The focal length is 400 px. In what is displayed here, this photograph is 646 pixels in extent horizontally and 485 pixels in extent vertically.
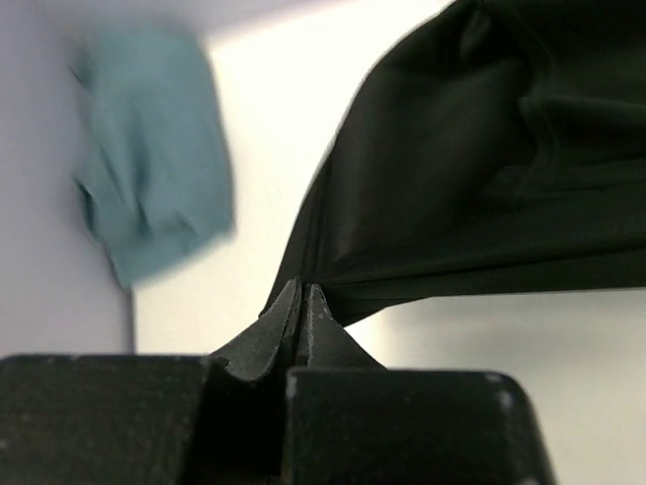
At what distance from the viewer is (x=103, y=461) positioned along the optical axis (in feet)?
0.10

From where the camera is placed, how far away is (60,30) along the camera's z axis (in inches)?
16.45

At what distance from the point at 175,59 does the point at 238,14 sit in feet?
0.28

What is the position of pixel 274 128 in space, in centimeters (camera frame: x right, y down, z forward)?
(-5.1, -12.6, 42.7)

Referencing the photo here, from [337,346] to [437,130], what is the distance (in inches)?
9.52

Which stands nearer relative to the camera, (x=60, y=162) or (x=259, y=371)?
(x=259, y=371)

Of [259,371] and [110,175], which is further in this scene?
[110,175]

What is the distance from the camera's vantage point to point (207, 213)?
0.40 m

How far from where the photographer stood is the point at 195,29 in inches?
17.18

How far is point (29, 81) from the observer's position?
371mm

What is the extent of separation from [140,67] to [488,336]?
43.0 centimetres

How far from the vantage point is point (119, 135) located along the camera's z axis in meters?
0.41

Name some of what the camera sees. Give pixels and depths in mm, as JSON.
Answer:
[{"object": "cloth", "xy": [485, 172], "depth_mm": 283}, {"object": "dusty-blue t-shirt", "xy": [151, 192], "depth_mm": 408}]

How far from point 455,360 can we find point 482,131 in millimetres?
192

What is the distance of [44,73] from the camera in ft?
1.28

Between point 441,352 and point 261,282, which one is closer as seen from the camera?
point 441,352

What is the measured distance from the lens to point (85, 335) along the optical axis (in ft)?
1.26

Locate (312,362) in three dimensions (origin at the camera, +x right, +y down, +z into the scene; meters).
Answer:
(-0.002, 0.023, 0.077)
